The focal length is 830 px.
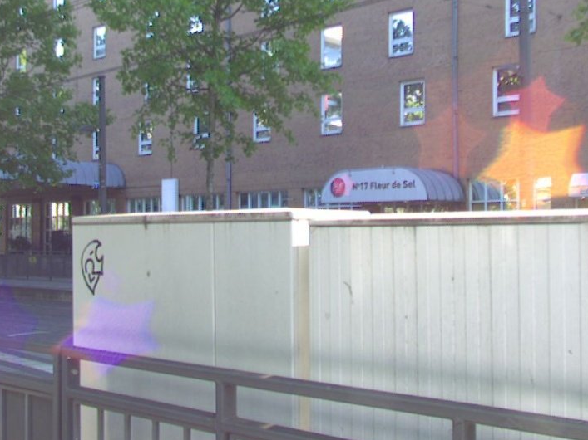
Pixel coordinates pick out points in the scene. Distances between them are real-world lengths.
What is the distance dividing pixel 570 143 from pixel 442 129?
16.0 ft

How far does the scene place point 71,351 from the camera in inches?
470

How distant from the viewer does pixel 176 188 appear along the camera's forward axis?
40.8 m

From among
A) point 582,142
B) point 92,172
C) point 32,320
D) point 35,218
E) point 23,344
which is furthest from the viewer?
point 35,218

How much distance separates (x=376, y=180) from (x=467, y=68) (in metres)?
5.42

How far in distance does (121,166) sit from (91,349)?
3250 centimetres

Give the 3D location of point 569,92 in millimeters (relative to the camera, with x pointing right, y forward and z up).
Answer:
(9256, 29096, 4205)

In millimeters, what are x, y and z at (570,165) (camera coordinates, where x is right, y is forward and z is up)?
(9266, 28990, 1780)

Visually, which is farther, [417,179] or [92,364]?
[417,179]

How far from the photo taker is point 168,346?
12.6 metres

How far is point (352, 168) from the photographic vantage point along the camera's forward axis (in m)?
34.5

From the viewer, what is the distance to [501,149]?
30.5 m

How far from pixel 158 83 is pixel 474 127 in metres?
14.5

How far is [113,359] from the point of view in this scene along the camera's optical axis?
36.7 ft

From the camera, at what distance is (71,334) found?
46.1ft

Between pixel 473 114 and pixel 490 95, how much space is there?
0.91 meters

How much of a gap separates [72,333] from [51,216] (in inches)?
1392

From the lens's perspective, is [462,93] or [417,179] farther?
[462,93]

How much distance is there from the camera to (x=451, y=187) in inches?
1211

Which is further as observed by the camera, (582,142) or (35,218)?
(35,218)

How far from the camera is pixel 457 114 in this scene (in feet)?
104

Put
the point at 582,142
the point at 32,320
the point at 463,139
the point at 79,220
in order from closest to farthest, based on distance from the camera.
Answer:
1. the point at 79,220
2. the point at 32,320
3. the point at 582,142
4. the point at 463,139

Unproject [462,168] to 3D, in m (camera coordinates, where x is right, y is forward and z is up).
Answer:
(6.18, 31.42, 1.84)
